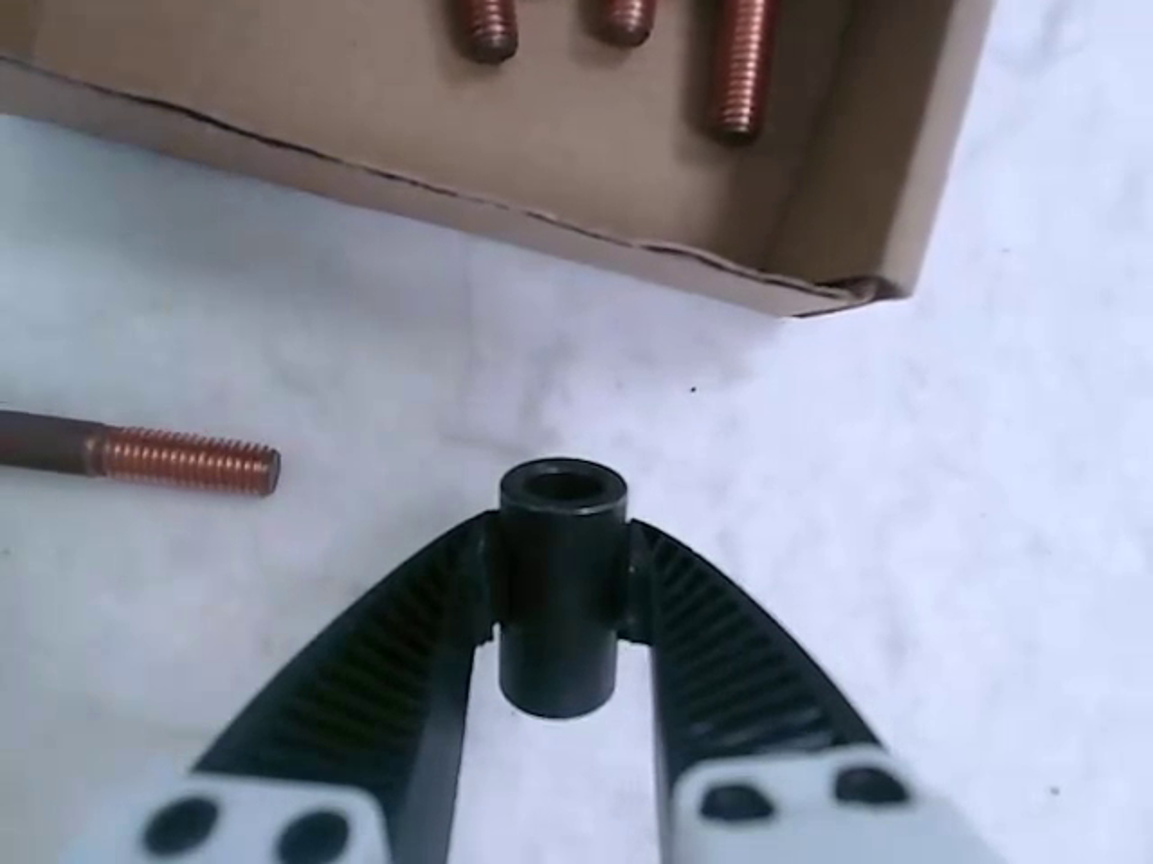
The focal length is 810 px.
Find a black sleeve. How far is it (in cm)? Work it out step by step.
Position in the image: (561, 594)
Opposite edges: (552, 716), (564, 459)
Size in pixels = √((564 - 552)² + (716 - 459)²) = 257 px
True size ≈ 4.1 cm
Distance from the camera = focal length · true size / size in pixels = 810 · 4.1 / 257 = 12.9 cm
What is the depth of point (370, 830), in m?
0.07
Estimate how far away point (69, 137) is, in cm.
14.7
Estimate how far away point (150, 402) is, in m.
0.15
